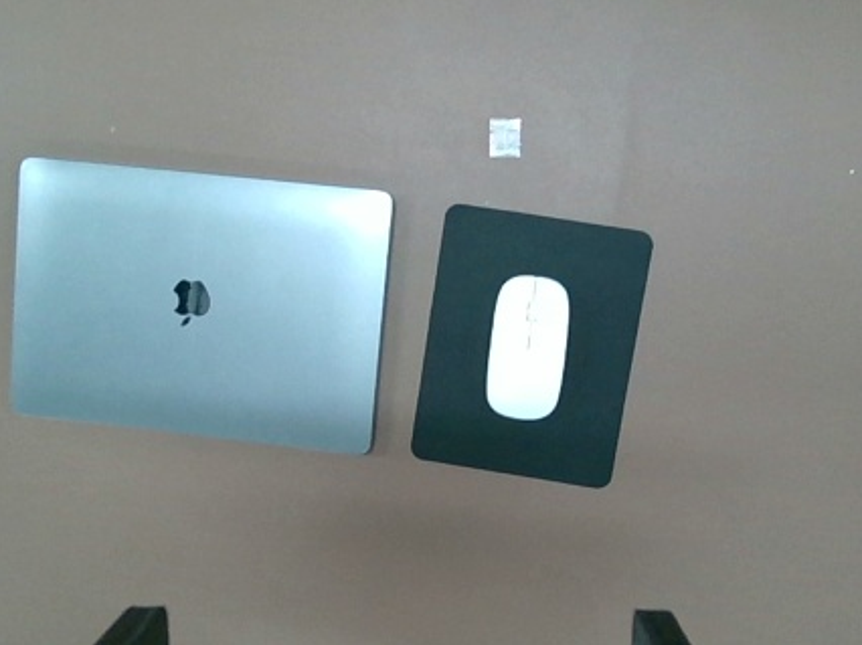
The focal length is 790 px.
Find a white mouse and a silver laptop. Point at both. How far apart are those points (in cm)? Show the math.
White mouse: at (533, 304), depth ≈ 61.9 cm
Silver laptop: at (199, 304), depth ≈ 62.7 cm
Difference in the image plane ≈ 26.6 cm
Depth difference = 62.7 - 61.9 = 0.8 cm
Total distance = √(difference in the image plane² + depth difference²) = √(26.6² + 0.8²) = 26.6 cm
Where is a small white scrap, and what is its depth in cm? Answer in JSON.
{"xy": [506, 130], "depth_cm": 60.6}
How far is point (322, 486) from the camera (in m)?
0.649
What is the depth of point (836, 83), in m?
0.586
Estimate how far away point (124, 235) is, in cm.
62.4
